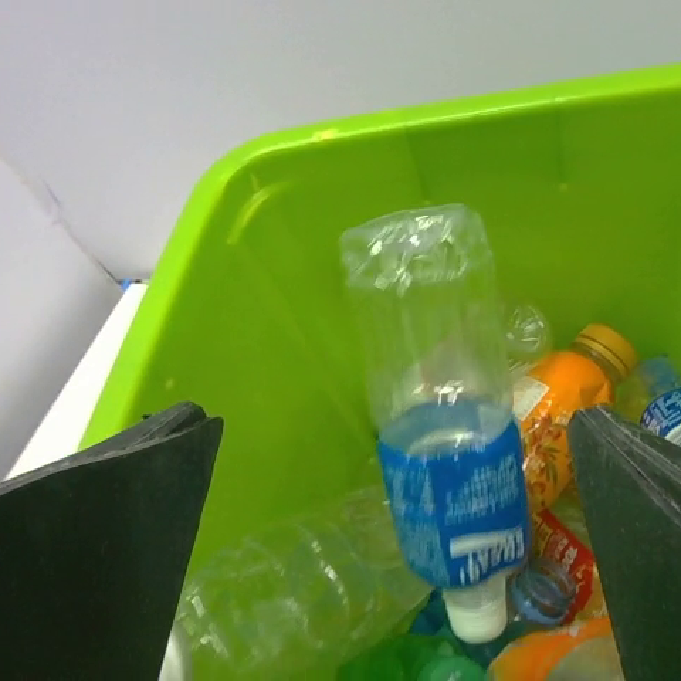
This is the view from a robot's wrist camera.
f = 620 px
Q: Would turning the camera right reduce the error in centring the cap at (596, 339)?
A: Yes
Q: If the plastic bottle at (417, 258) tows the cap at (596, 339) behind it, which way is the pair heading in the image, left or right?
A: Left
